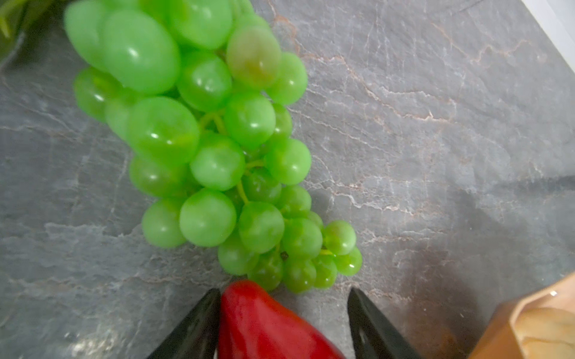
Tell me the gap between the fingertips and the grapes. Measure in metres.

0.072 metres

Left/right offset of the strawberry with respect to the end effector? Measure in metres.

left by 0.008 metres

